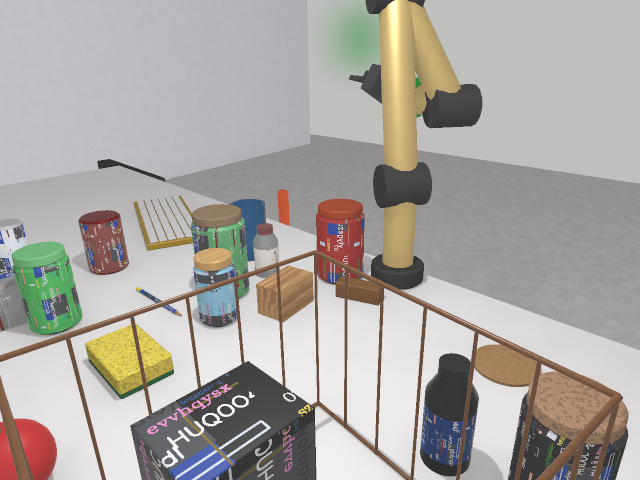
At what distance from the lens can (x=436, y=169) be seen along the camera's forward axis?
15.449 feet

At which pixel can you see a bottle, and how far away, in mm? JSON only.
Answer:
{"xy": [448, 416], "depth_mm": 438}

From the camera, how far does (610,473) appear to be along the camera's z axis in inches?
14.74

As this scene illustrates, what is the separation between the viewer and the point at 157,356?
0.605 m

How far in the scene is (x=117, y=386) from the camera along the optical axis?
1.867 feet

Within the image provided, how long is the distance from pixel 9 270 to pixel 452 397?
2.358 feet

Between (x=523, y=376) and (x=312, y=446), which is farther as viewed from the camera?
(x=523, y=376)

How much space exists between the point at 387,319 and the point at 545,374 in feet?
1.085

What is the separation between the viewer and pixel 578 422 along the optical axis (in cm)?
36.7

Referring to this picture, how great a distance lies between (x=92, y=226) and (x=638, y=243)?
3096mm

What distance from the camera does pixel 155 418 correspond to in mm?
300

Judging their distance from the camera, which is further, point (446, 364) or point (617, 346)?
point (617, 346)

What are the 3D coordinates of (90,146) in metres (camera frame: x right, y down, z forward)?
(-1.890, -0.770, 3.842)

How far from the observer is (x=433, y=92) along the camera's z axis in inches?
31.55

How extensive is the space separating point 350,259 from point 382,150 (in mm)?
5004

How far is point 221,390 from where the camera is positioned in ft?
1.062

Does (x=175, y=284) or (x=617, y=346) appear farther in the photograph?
(x=175, y=284)

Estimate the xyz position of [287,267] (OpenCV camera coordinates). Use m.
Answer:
(-0.055, 0.047, 0.795)
